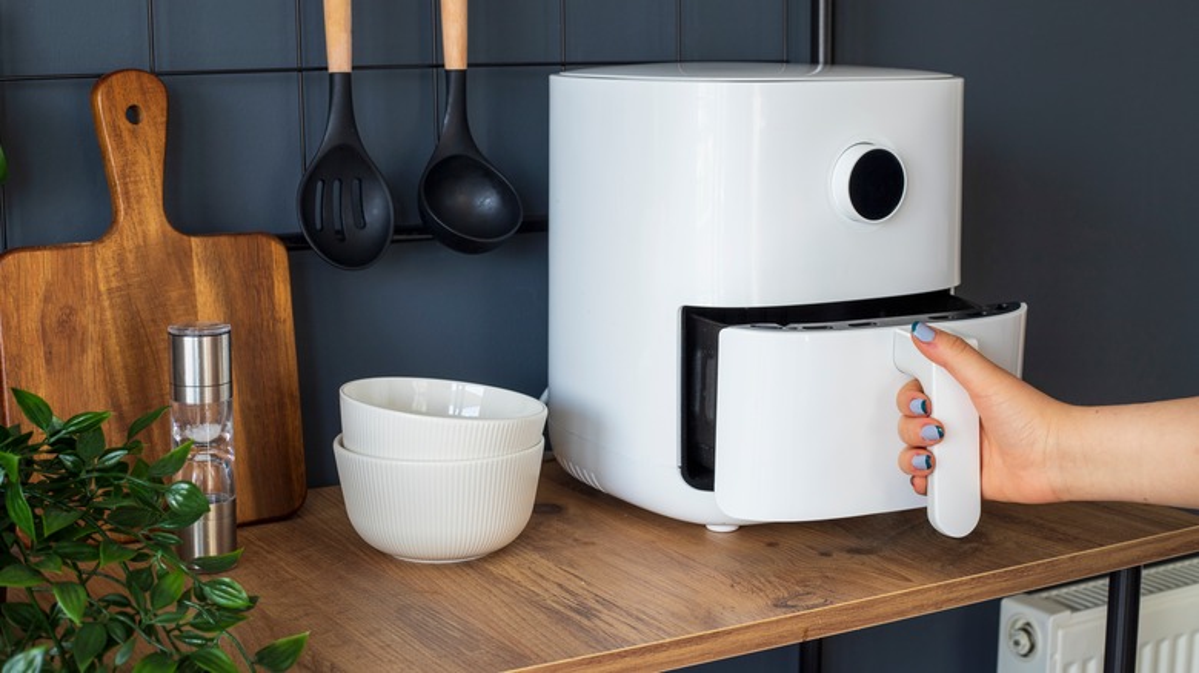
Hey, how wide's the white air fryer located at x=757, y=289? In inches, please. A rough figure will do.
I'd put it at 11 inches.
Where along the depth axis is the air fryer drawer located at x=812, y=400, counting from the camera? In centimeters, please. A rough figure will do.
That's 141 centimeters.
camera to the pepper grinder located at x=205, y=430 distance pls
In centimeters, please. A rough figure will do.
I'd say 142 centimeters.
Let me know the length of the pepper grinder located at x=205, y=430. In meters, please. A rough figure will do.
It measures roughly 0.15 meters.
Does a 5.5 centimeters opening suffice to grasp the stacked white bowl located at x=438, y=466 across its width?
no
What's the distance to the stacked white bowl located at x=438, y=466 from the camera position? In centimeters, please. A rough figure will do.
I'd estimate 141 centimeters.
